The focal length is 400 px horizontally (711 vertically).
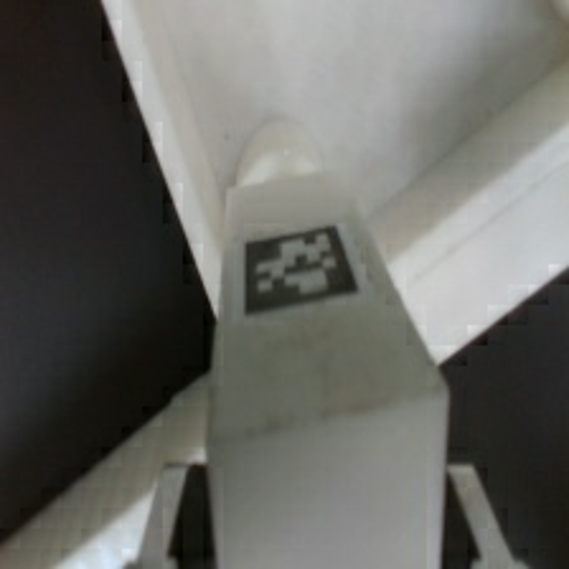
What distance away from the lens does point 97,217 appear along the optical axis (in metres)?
0.146

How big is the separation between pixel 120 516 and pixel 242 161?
8.4 centimetres

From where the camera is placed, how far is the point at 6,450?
0.167m

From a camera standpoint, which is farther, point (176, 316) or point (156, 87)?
point (176, 316)

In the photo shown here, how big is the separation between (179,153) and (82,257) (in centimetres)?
5.8

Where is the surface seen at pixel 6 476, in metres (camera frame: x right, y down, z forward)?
(-0.119, 0.047, 0.170)

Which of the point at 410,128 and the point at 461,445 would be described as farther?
the point at 461,445

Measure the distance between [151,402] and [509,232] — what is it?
0.136 meters

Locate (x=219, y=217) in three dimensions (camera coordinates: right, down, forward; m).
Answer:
(-0.023, -0.012, 0.135)

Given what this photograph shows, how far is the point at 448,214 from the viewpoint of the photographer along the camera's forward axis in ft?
0.405

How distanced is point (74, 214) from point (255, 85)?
0.231ft

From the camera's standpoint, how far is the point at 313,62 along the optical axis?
135 millimetres

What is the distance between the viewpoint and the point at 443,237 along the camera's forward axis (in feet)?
0.408

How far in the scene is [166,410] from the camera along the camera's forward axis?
0.543ft

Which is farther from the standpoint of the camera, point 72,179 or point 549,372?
point 549,372

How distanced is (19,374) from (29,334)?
1.2 centimetres

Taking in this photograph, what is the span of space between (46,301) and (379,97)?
0.130 meters

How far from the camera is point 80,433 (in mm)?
167

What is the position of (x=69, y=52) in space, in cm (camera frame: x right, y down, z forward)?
(-7.2, -4.2, 13.2)

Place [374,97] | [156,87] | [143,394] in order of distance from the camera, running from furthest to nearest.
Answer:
[143,394], [374,97], [156,87]

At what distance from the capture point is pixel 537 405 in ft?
0.570

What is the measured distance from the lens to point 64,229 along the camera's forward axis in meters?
0.146

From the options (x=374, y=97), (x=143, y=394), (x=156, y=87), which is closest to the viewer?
(x=156, y=87)
